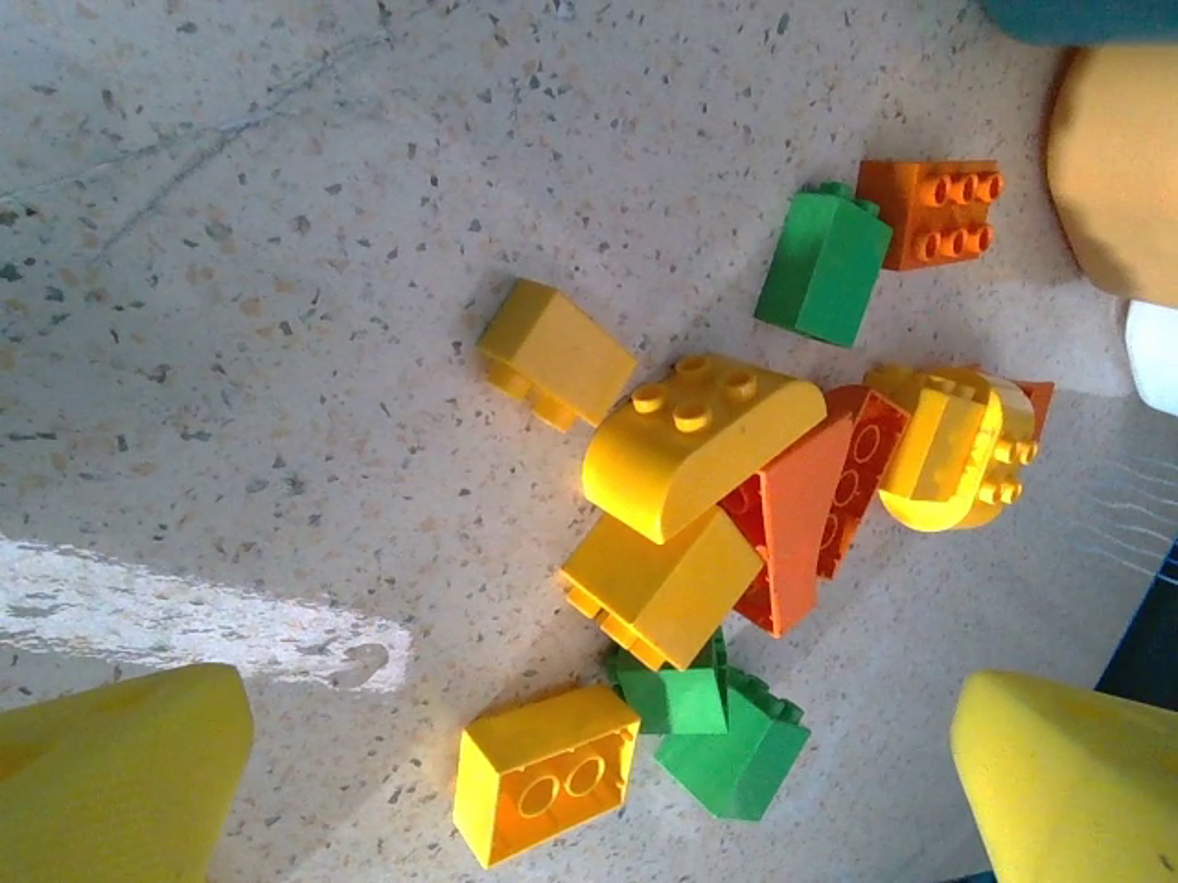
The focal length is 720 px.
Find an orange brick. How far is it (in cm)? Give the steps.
Location: (934, 203)
Edges: (929, 162), (929, 265)
Apparent size = 265 − 162 = 103 px
Physical size ≈ 3.0 cm
Distance from the camera = focal length × physical size / apparent size = 720 × 3.0 / 103 = 21.0 cm
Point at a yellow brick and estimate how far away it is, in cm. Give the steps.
Location: (554, 359)
Edges: (497, 316), (615, 401)
Apparent size = √((615 − 497)² + (401 − 316)²) = 145 px
Physical size ≈ 3.4 cm
Distance from the camera = focal length × physical size / apparent size = 720 × 3.4 / 145 = 16.9 cm
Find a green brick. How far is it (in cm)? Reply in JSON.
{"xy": [832, 247], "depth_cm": 20.1}
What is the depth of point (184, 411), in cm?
13.0
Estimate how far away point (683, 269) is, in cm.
19.1
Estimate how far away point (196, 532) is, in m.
0.138
